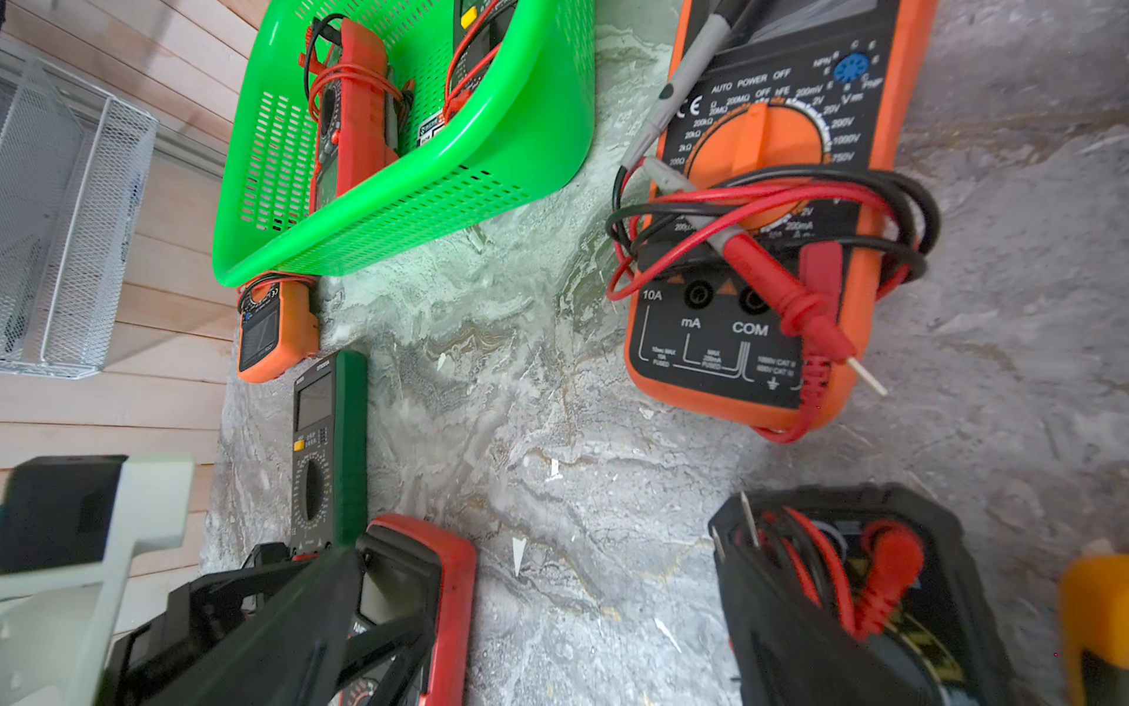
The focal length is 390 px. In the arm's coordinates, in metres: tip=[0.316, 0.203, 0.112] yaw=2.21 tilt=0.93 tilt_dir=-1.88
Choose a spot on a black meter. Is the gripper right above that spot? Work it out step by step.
Black meter: pixel (855, 586)
Where the gripper would land: (687, 522)
Gap right in the picture ≈ 0.058 m
Gap up in the picture ≈ -0.006 m
Picture right, in the arm's axes = (cos(yaw), sin(yaw)) = (cos(2.21), sin(2.21)) = (-0.597, 0.803)
Picture up, in the arm's axes = (-sin(yaw), cos(yaw)) = (-0.803, -0.597)
Move = gap right × picture right + gap up × picture up = 0.058 × (-0.597, 0.803) + (-0.006) × (-0.803, -0.597) = (-0.030, 0.050) m
New position = tip + move = (0.316, 0.203) + (-0.030, 0.050) = (0.286, 0.253) m
Length of the move = √((-0.030)² + 0.050²) = 0.058 m
Lined up (within 0.02 m)? 0.058 ≥ 0.02, so no
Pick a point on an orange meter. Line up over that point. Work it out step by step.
Orange meter: pixel (770, 232)
Where the gripper would land: (687, 522)
Gap right in the picture ≈ 0.050 m
Gap up in the picture ≈ 0.095 m
Picture right, in the arm's axes = (cos(yaw), sin(yaw)) = (cos(2.21), sin(2.21)) = (-0.597, 0.803)
Picture up, in the arm's axes = (-sin(yaw), cos(yaw)) = (-0.803, -0.597)
Move = gap right × picture right + gap up × picture up = 0.050 × (-0.597, 0.803) + 0.095 × (-0.803, -0.597) = (-0.106, -0.017) m
New position = tip + move = (0.316, 0.203) + (-0.106, -0.017) = (0.210, 0.186) m
Length of the move = √((-0.106)² + (-0.017)²) = 0.107 m
Lined up already (within 0.02 m)? 0.107 ≥ 0.02, so no
